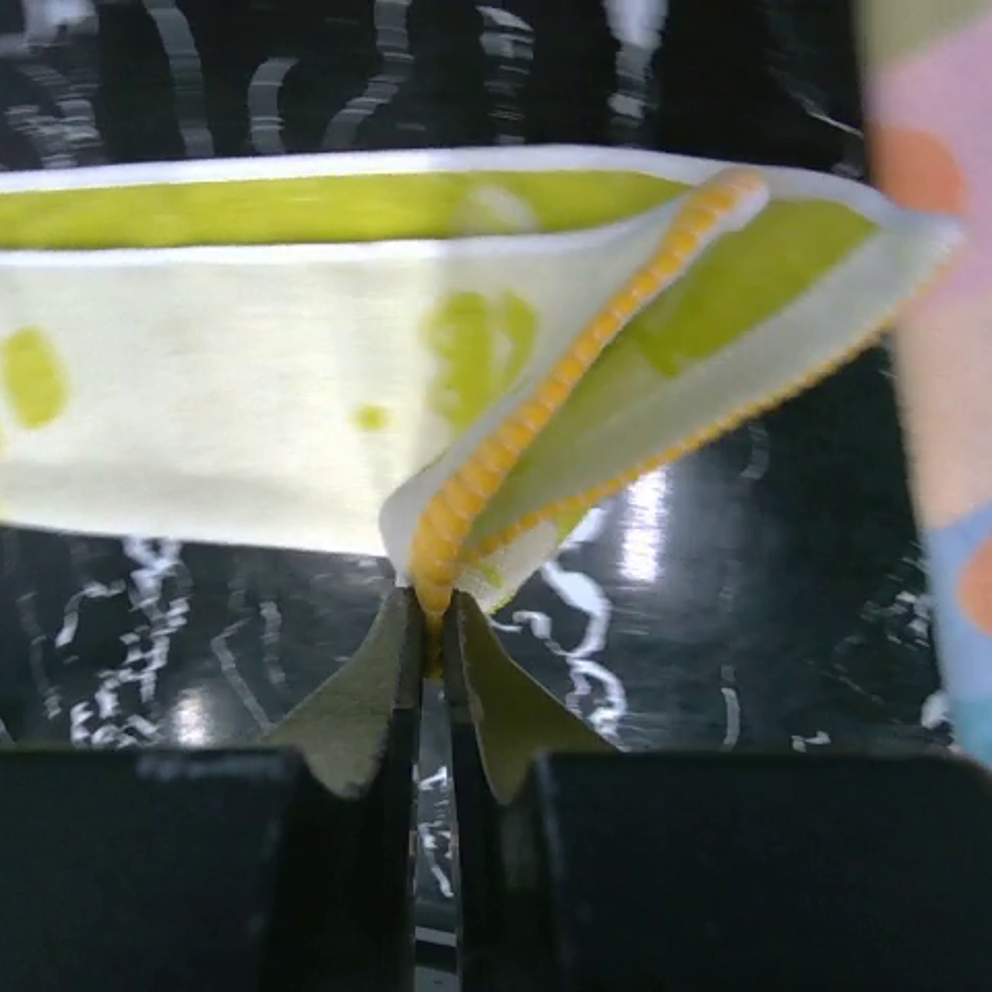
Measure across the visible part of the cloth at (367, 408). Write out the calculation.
Real size ≈ 13.5 cm
Edge pixels: (357, 156), (373, 551)
Size in pixels = √((373 - 357)² + (551 - 156)²) = 395 px
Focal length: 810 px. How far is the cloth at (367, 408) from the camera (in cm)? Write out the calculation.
Distance = focal length × real size / size in pixels = 810 × 13.5 / 395 = 27.7 cm
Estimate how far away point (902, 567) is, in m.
0.259
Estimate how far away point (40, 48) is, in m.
0.257
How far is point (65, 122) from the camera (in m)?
0.265
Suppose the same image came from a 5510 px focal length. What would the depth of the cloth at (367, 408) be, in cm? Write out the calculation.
Distance = focal length × real size / size in pixels = 5510 × 13.5 / 395 = 188.3 cm
